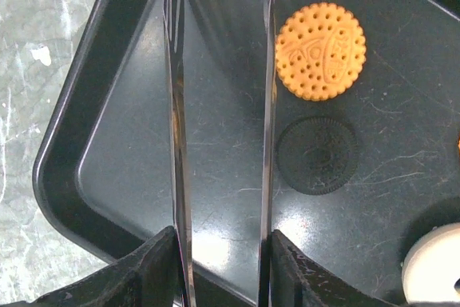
Query: If the gripper swept sideways toward the orange cookie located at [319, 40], which of its sides, right or left, would the gripper reach first, as seen from the camera?
Result: left
Query: If someone viewed this photo upside down, would the orange cookie look higher than the dark disc to them?
Result: no
Query: Swiping the dark disc away from the gripper: right or left, from the camera's view?
Result: right
